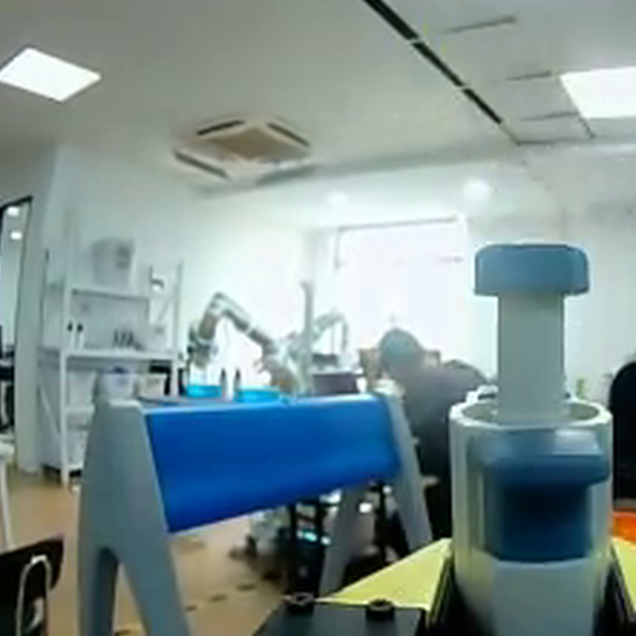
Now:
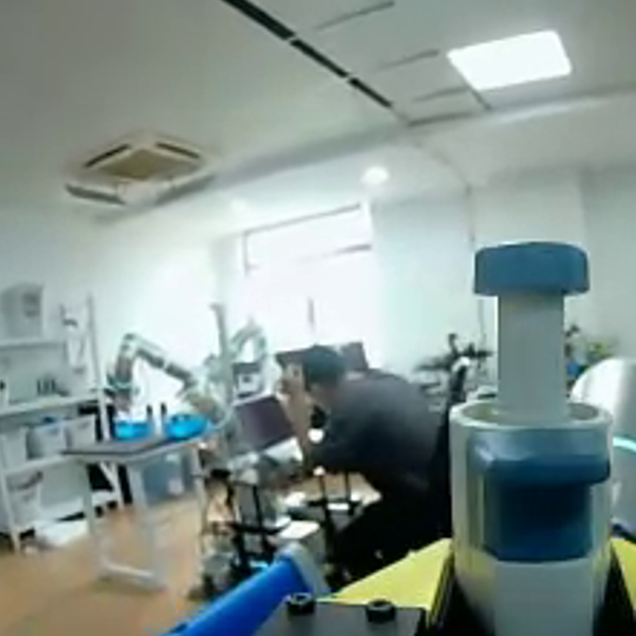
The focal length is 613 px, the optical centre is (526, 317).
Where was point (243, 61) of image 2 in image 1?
[364, 56]
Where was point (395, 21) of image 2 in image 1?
[515, 37]
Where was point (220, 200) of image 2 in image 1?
[321, 190]
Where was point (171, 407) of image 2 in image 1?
[245, 375]
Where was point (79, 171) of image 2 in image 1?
[189, 138]
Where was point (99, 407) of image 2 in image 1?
[171, 368]
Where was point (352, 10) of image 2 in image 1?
[475, 21]
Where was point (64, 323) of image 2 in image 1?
[151, 282]
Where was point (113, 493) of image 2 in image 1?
hidden
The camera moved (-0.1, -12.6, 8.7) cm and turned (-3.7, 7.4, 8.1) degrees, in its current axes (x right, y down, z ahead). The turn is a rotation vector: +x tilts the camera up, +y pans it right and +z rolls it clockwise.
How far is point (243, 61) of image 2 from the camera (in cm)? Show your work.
In image 1: (364, 56)
Lens distortion: too large to triangulate
Depth ≈ 262.9 cm
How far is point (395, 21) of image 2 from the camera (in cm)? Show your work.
In image 1: (515, 37)
Lens distortion: too large to triangulate
Depth ≈ 259.4 cm
